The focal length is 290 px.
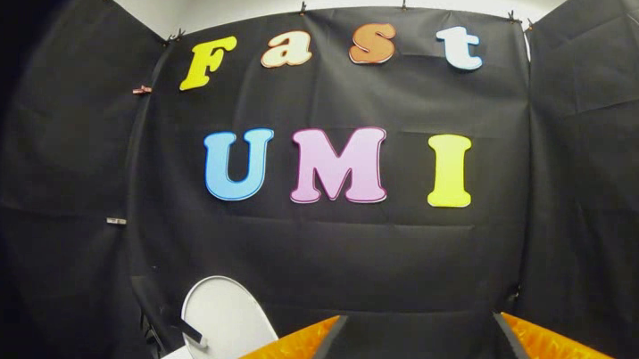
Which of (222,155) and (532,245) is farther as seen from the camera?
(222,155)

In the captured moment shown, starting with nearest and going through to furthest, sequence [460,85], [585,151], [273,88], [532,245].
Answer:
[585,151]
[532,245]
[460,85]
[273,88]

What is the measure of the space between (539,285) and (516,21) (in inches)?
58.11

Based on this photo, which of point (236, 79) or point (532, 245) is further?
point (236, 79)

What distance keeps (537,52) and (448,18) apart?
0.472 meters

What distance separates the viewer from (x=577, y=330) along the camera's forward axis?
1.756ft

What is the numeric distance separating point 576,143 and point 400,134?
2.215 feet

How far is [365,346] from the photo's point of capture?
41.11 inches

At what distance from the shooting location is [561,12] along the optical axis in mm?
673

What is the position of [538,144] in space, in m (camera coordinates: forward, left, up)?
(0.886, -0.844, 0.176)

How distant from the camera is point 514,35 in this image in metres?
0.991

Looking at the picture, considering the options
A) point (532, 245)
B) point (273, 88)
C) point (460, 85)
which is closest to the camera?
point (532, 245)

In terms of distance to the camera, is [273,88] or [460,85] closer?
[460,85]

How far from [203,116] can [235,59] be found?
34.5cm

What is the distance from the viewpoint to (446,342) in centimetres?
96.6

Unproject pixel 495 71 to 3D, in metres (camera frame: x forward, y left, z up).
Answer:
(1.013, -0.728, 0.576)

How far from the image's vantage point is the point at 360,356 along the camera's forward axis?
1.048 meters

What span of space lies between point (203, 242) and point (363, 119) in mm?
944

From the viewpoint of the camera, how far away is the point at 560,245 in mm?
716

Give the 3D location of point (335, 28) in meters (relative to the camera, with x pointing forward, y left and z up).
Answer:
(1.189, -0.002, 0.813)

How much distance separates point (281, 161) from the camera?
1176mm

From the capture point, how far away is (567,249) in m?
0.681

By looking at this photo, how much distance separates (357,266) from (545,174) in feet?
2.804
